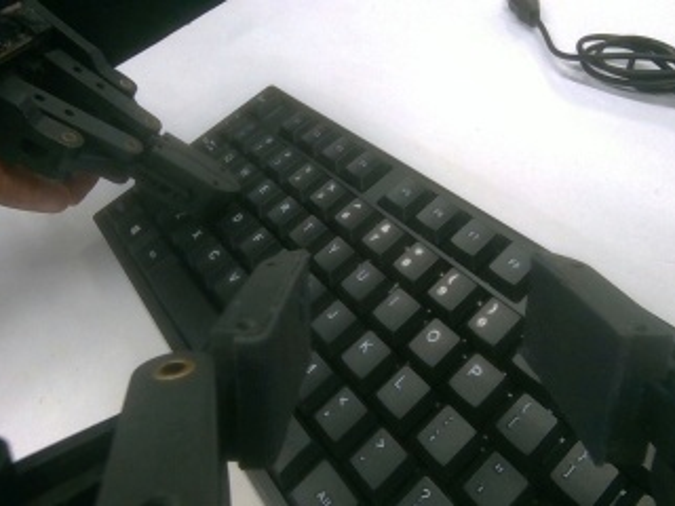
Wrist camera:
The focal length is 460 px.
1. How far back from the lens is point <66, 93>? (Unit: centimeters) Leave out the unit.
20.6
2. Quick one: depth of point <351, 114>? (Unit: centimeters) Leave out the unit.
27.5
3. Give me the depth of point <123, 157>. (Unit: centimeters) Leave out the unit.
19.4
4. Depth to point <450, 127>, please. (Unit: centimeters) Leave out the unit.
24.4
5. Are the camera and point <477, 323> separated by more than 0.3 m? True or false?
False
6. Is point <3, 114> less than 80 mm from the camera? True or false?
False
